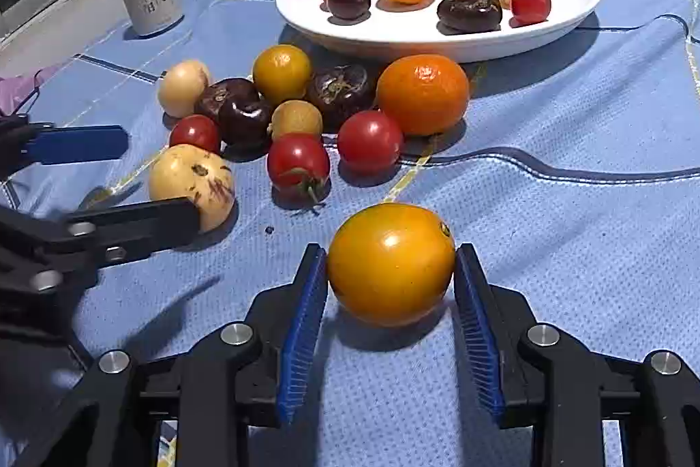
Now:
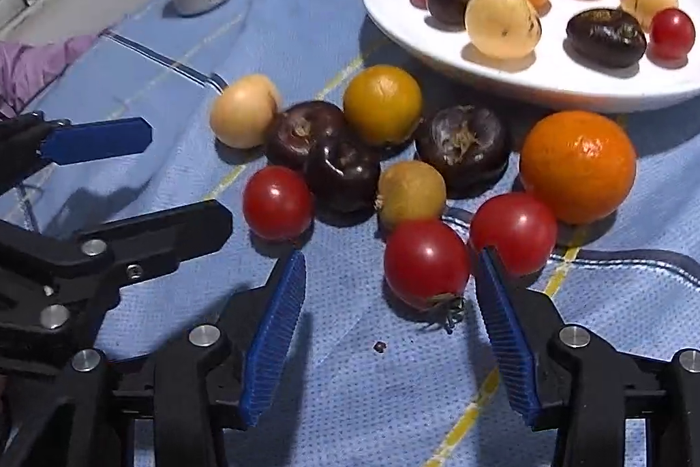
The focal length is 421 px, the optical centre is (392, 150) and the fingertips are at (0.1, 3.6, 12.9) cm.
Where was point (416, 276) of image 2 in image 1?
[285, 168]
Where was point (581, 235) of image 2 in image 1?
[433, 146]
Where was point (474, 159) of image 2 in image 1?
[344, 97]
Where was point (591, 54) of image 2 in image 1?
[456, 26]
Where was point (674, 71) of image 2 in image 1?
[524, 27]
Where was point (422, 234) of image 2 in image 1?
[294, 141]
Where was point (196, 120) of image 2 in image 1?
[149, 106]
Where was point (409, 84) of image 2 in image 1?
[299, 54]
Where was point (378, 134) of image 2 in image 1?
[277, 92]
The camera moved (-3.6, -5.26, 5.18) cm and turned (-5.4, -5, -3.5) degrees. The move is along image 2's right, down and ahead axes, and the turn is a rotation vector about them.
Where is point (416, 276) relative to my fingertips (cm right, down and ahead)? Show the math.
Same point in image 1: (285, 168)
Lens distortion: small
Corrected for the turn = (285, 168) rotated by (5.4, 5, 3.5) degrees = (324, 123)
Disparity in y = 123 - 276 = -153 px
Pixels from centre = 123 - 150 = -27 px
Depth = (focal length * move down - pixels from centre * move ahead) / disparity = (421 * (-5.26) - (-27) * 5.18) / (-153) = (-2214.46 - (-139.86)) / (-153) = -2074.6 / (-153) = 13.6 cm
Right of the camera: about 0.8 cm
Down from the camera: about 4.2 cm
From the fingertips = (right, down, depth) - fingertips = (0.8, 4.2, 13.6) - (0.1, 3.6, 12.9) = (0.7, 0.6, 0.7) cm
Is that point where the fingertips would close? yes
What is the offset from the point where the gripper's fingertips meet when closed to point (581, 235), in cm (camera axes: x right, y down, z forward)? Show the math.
Same point in image 1: (433, 146)
Lens distortion: large, but it has little effect on this depth
Corrected for the turn = (433, 146) rotated by (5.4, 5, 3.5) degrees = (472, 110)
Disparity in y = 110 - 235 = -125 px
Pixels from centre = 110 - 150 = -40 px
Depth = (focal length * move down - pixels from centre * move ahead) / disparity = (421 * (-5.26) - (-40) * 5.18) / (-125) = (-2214.46 - (-207.2)) / (-125) = -2007.26 / (-125) = 16.1 cm
Right of the camera: about 7.9 cm
Down from the camera: about 3.6 cm
From the fingertips = (right, down, depth) - fingertips = (7.9, 3.6, 16.1) - (0.1, 3.6, 12.9) = (7.8, 0.0, 3.2) cm
Is that point where the fingertips would close? no
